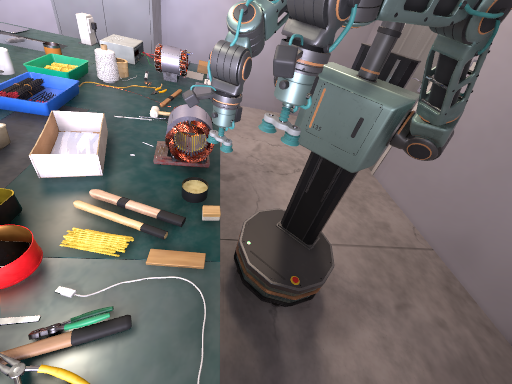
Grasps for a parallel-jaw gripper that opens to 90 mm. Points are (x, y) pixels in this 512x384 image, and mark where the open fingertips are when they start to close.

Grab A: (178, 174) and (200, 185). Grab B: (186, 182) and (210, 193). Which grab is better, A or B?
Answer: B

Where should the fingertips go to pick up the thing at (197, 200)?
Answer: [[180, 189], [209, 192]]

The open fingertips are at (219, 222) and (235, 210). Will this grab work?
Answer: No

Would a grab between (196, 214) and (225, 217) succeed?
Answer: Yes

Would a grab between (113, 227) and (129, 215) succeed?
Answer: Yes

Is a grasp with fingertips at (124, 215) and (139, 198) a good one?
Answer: Yes

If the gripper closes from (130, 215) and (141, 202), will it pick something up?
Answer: Yes

